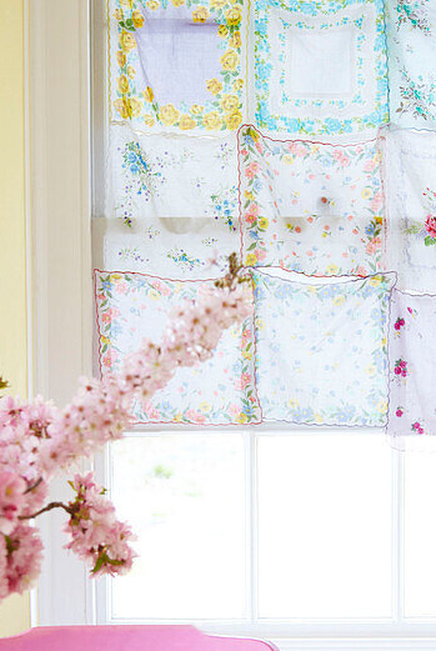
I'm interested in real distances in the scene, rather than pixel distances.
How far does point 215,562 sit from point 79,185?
0.89m

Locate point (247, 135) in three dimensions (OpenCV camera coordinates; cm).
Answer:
(7, -41, 251)

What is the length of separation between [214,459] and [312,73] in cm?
88

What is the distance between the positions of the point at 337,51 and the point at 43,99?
650 mm

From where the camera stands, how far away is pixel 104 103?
259cm

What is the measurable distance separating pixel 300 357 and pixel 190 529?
459 mm

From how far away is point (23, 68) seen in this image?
8.03ft

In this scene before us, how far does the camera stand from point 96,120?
259 cm

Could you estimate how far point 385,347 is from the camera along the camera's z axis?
2.47 metres

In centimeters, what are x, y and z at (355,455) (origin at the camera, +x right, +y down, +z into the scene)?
(31, 29, 254)

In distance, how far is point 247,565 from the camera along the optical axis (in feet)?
8.31

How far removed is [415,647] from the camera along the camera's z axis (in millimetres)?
2478

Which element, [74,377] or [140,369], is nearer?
[140,369]

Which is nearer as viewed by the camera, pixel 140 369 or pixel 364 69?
pixel 140 369

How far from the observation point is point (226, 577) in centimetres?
255

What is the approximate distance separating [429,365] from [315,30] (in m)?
0.77

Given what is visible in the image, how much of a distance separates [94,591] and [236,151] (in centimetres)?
102

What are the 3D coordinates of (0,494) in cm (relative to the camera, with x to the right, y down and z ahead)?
(-22, 17, 116)

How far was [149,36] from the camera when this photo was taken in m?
2.55

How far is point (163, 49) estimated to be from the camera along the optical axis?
8.36 feet
